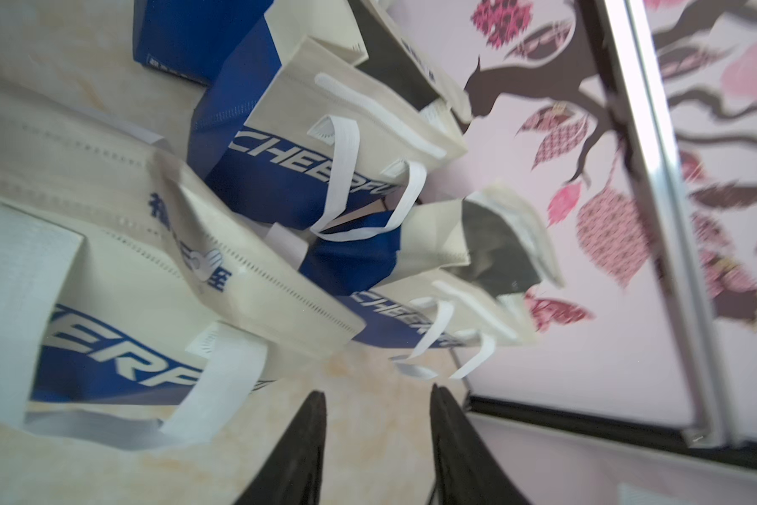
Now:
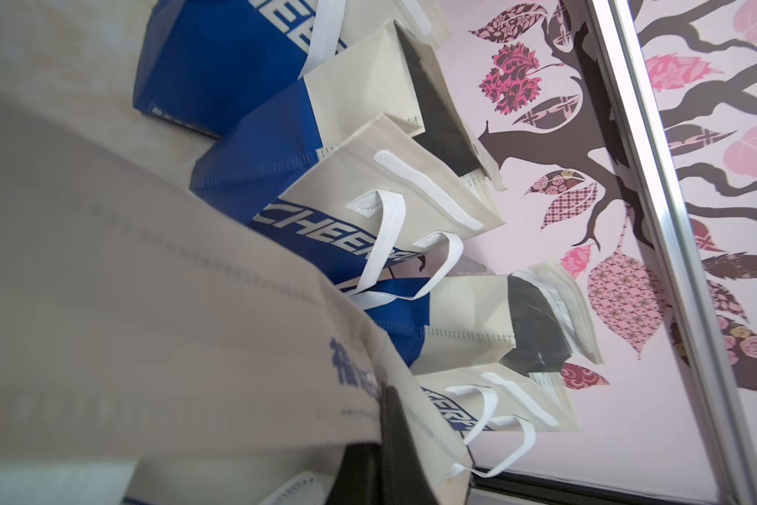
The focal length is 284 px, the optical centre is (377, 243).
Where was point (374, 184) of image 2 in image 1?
[326, 110]
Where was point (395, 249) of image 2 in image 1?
[364, 178]
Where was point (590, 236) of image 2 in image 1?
[580, 173]
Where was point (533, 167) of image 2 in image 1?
[525, 103]
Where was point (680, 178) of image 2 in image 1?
[672, 104]
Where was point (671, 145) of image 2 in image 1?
[665, 67]
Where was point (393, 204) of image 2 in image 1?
[345, 129]
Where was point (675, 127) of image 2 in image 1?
[671, 49]
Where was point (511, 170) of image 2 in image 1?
[503, 107]
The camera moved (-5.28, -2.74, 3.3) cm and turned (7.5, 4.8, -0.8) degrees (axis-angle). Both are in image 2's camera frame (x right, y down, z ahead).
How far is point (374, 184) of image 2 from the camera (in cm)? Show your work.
Match in image 1: (326, 110)
Lens distortion: small, but non-square pixels can throw off triangulation
Depth by eye ~ 17.7 cm
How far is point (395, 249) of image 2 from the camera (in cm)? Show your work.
Match in image 1: (364, 178)
Lens distortion: small
With the camera's turn undone = (364, 178) rotated by (-7.5, -4.8, 0.8) degrees = (341, 216)
Parallax in x = 341 - 395 = -54 px
Pixels from centre = 341 - 377 = -36 px
Depth = (focal length * move right - pixels from centre * move ahead) / parallax = (284 * (-5.28) - (-36) * 3.3) / (-54) = (-1499.52 - (-118.8)) / (-54) = -1380.72 / (-54) = 25.6 cm
